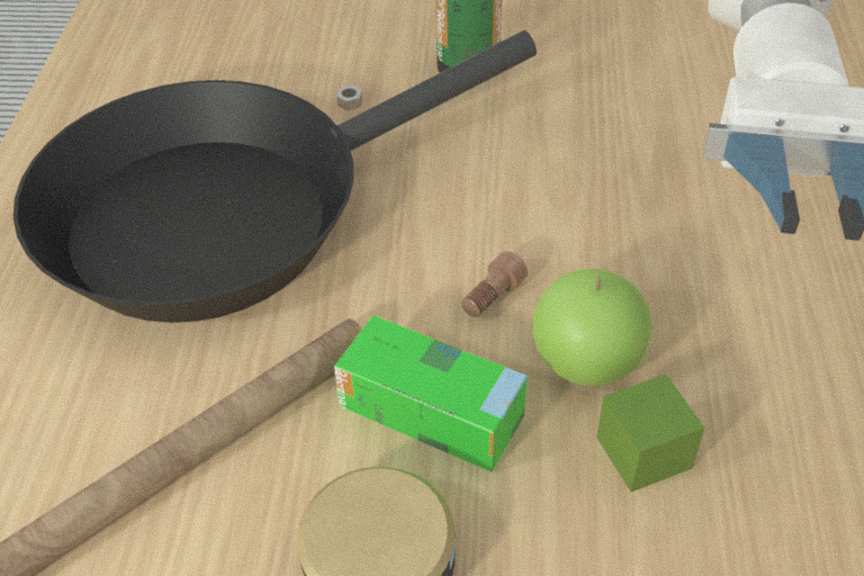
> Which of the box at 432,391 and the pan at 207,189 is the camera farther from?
the pan
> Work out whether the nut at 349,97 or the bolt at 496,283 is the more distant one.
the nut
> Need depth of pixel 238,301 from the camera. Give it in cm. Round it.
about 68 cm
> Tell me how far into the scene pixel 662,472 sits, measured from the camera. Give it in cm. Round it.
about 60 cm
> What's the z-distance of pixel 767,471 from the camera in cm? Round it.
about 61 cm
